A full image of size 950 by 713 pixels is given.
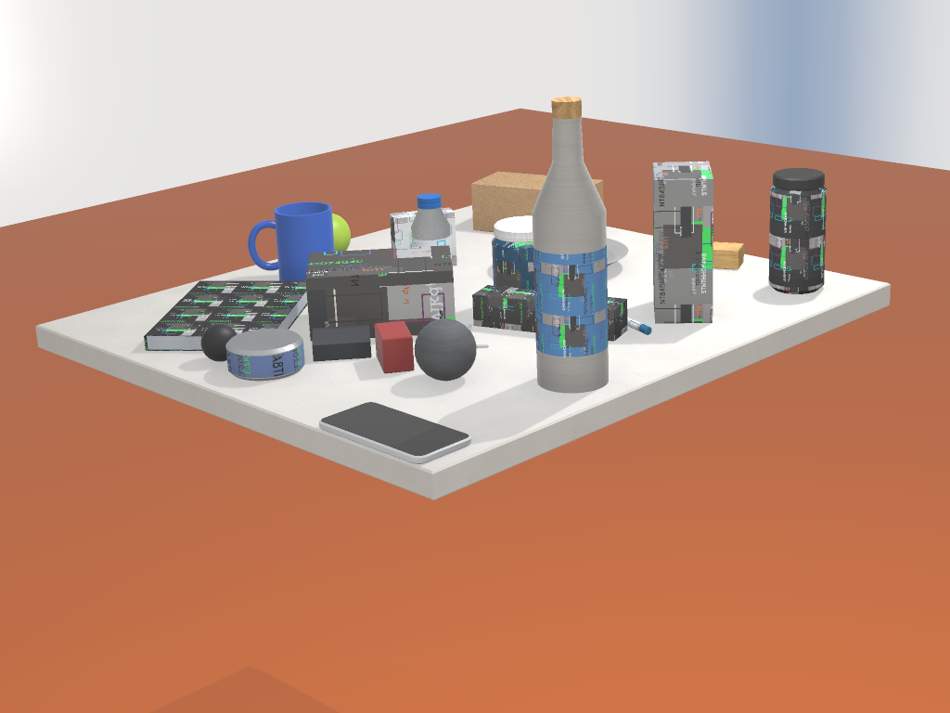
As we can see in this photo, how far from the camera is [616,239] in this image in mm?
2310

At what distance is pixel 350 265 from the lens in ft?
6.416

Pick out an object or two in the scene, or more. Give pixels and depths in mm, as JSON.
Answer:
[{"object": "ball", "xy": [445, 349], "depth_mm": 1756}, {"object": "jar", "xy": [797, 230], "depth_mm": 2006}]

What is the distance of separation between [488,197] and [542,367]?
65.4cm

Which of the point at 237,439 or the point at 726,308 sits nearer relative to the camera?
the point at 726,308

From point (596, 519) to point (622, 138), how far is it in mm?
4075

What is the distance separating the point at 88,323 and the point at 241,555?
1605 millimetres

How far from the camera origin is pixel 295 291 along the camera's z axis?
207.3cm

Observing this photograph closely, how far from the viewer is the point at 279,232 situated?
2.137 metres

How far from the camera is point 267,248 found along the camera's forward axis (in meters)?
5.967

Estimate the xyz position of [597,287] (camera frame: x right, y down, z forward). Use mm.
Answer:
(126, -71, 1716)

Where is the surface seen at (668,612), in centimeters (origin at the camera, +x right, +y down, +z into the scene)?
(37.7, 49.9, 325.9)

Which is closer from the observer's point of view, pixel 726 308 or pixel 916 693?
pixel 726 308

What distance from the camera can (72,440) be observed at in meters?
4.260

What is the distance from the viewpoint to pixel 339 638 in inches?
126.53

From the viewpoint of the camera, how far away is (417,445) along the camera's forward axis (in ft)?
5.255

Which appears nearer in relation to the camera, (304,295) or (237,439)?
(304,295)

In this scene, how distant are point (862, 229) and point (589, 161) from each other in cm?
155.6
